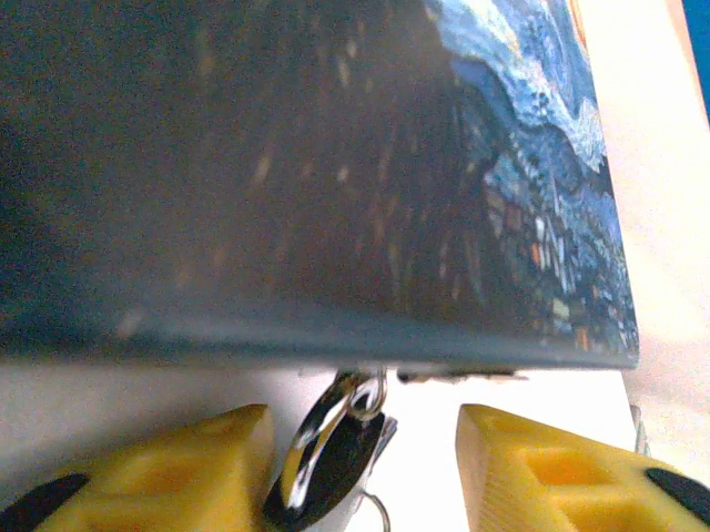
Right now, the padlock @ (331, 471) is 1.1 centimetres from the gripper tips.
